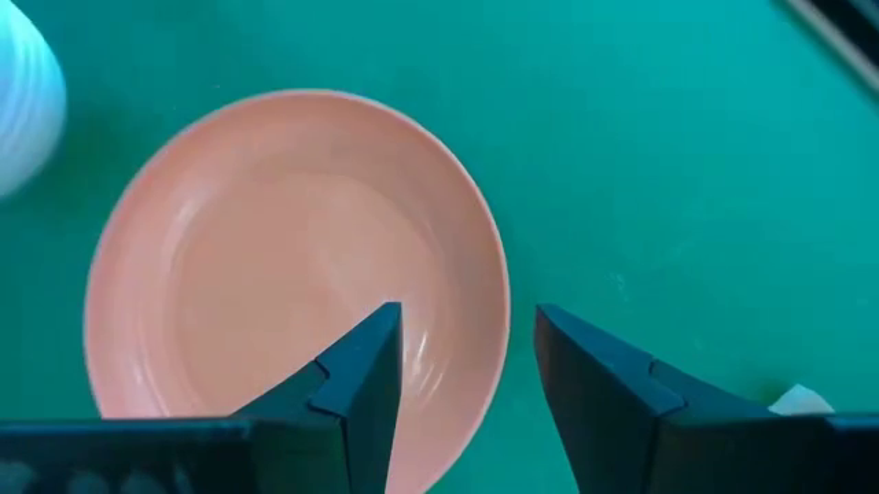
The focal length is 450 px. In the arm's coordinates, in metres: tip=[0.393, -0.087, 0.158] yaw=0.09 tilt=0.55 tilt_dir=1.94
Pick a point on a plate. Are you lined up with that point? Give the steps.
Plate: pixel (295, 261)
Spot straight below the gripper: (498, 323)
Offset right in the picture ≈ -0.121 m
Offset up in the picture ≈ 0.037 m
Picture right, in the arm's axes = (cos(yaw), sin(yaw)) = (cos(0.09), sin(0.09)) = (0.996, 0.090)
Picture up, in the arm's axes = (-sin(yaw), cos(yaw)) = (-0.090, 0.996)
Move = offset right × picture right + offset up × picture up = -0.121 × (0.996, 0.090) + 0.037 × (-0.090, 0.996) = (-0.124, 0.026) m
Goal = tip + move = (0.393, -0.087) + (-0.124, 0.026) = (0.269, -0.061) m
Distance to move = √((-0.124)² + 0.026²) = 0.127 m
Lined up (within 0.02 m)? 0.127 ≥ 0.02, so no
